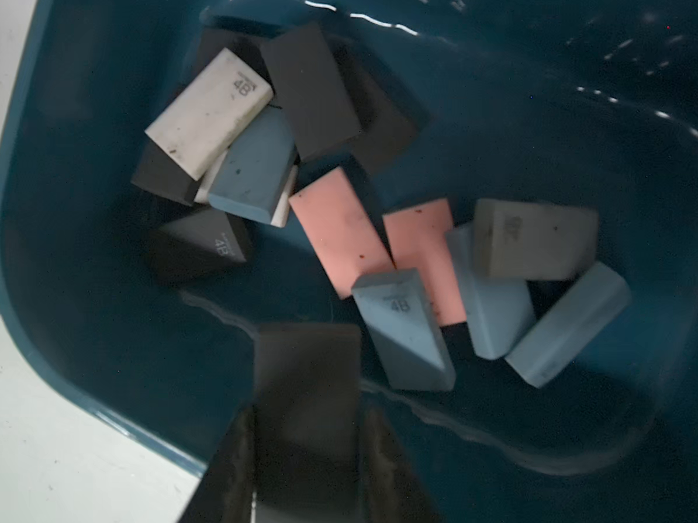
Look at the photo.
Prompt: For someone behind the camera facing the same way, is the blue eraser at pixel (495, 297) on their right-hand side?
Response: Yes.

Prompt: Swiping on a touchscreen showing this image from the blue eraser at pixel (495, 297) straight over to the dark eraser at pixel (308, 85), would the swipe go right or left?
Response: Left.

